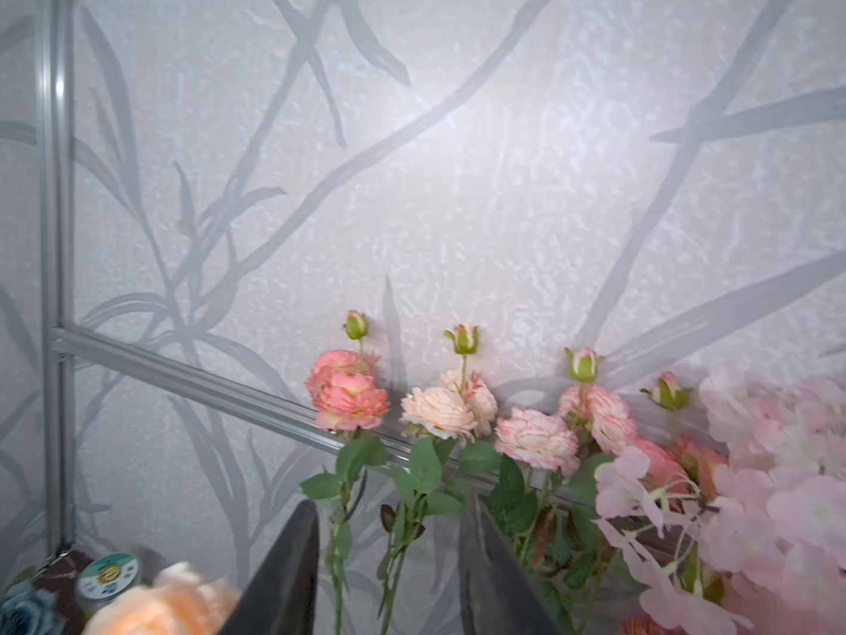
real length of the pink flower at (535, 437) ... 2.9in
